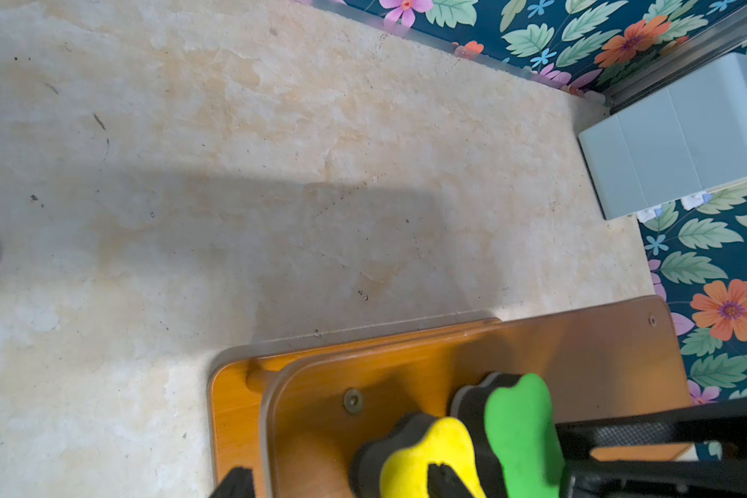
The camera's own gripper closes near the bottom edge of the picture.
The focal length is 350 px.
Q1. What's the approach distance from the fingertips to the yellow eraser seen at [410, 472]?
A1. 9 millimetres

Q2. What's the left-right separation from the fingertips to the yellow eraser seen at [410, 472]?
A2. Right by 19 millimetres

